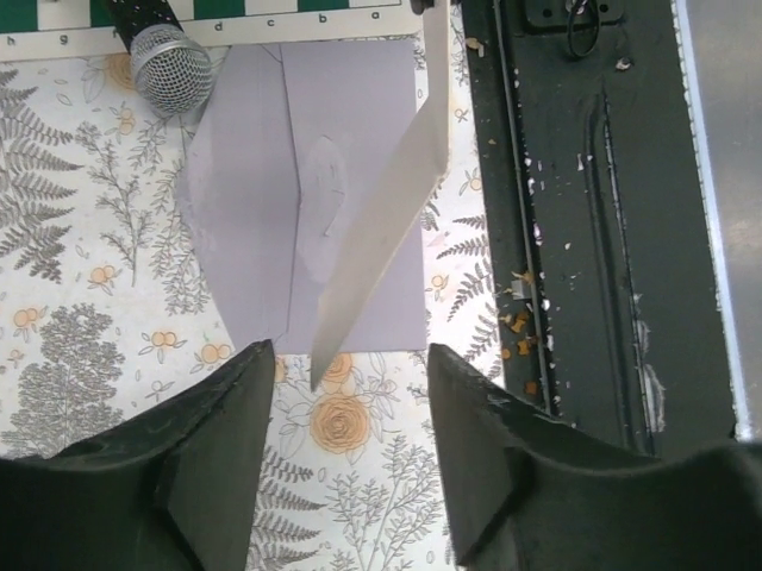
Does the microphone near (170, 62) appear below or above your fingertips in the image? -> Above.
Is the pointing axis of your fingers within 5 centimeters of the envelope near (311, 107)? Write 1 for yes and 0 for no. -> 0
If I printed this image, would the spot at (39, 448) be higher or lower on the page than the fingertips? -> Lower.
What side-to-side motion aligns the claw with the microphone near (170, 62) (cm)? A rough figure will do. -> 11 centimeters to the left.
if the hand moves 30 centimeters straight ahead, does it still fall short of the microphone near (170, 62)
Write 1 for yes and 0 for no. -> 0
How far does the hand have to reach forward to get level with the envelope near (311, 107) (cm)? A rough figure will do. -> 25 centimeters.
